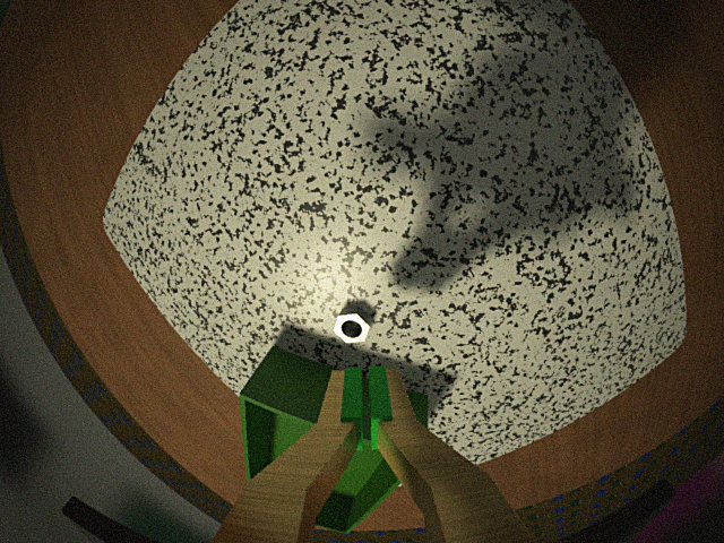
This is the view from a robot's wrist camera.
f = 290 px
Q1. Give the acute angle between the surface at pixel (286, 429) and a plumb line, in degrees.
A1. Around 90 deg

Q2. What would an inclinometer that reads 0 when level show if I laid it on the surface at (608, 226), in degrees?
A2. Around 0 deg

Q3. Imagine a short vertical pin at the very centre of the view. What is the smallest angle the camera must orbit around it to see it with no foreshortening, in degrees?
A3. Around 65 deg

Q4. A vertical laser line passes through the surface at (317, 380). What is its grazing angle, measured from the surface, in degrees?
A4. Around 0 deg

